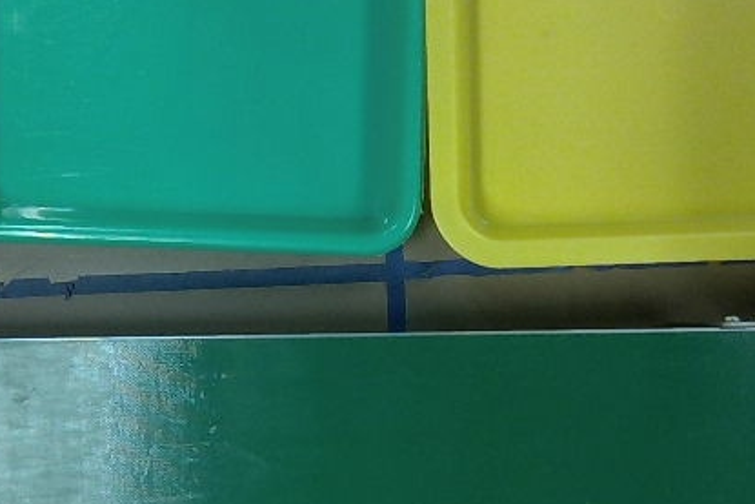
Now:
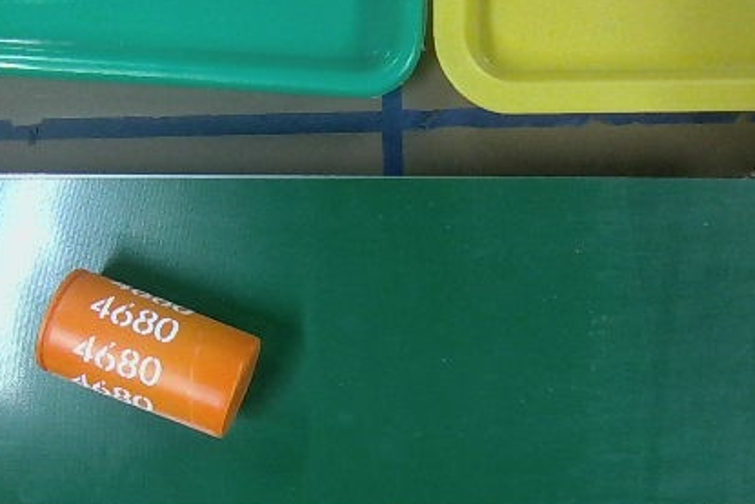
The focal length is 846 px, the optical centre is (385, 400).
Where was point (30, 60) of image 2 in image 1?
[67, 230]
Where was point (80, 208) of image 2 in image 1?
[111, 368]
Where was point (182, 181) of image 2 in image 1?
[207, 342]
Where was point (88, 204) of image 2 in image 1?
[118, 364]
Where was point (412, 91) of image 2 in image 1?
[412, 246]
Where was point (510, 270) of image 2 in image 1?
[506, 416]
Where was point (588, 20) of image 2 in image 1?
[571, 180]
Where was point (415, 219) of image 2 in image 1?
[418, 372]
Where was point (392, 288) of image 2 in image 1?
[398, 434]
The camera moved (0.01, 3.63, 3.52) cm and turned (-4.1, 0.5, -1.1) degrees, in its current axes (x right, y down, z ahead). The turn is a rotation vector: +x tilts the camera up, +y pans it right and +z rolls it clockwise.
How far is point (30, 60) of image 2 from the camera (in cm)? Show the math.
Same point in image 1: (67, 230)
Lens distortion: small
With the camera's turn undone = (67, 230) rotated by (4.1, -0.5, 1.1) degrees = (57, 159)
Shift in y = 159 - 60 = 99 px
Pixels from centre = 159 - 400 = -241 px
Depth = (focal length * move down - pixels from centre * move ahead) / shift = (846 * 3.63 - (-241) * 3.52) / 99 = (3070.98 - (-848.32)) / 99 = 3919.3 / 99 = 39.6 cm
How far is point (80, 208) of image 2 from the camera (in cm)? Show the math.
Same point in image 1: (111, 368)
Lens distortion: small
With the camera's turn undone = (111, 368) rotated by (4.1, -0.5, 1.1) degrees = (103, 302)
Shift in y = 302 - 208 = 94 px
Pixels from centre = 302 - 400 = -98 px
Depth = (focal length * move down - pixels from centre * move ahead) / shift = (846 * 3.63 - (-98) * 3.52) / 94 = (3070.98 - (-344.96)) / 94 = 3415.94 / 94 = 36.3 cm
